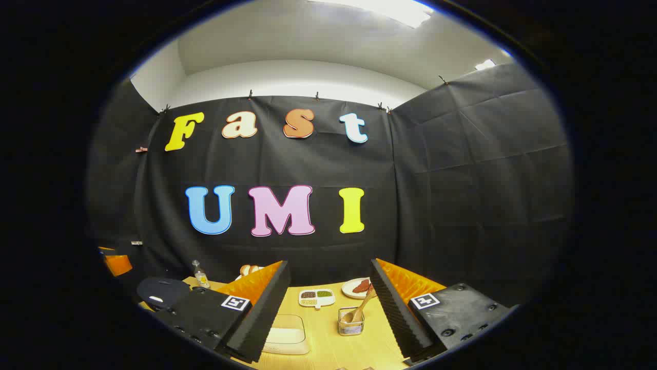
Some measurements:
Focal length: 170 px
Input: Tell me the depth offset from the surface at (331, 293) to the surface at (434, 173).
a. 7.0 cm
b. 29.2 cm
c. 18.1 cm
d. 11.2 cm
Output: b
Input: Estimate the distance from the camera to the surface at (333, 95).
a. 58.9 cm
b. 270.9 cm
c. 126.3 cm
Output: c
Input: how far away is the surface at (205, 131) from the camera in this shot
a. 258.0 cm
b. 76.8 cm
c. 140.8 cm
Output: b
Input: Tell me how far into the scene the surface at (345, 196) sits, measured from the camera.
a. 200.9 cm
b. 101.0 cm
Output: b
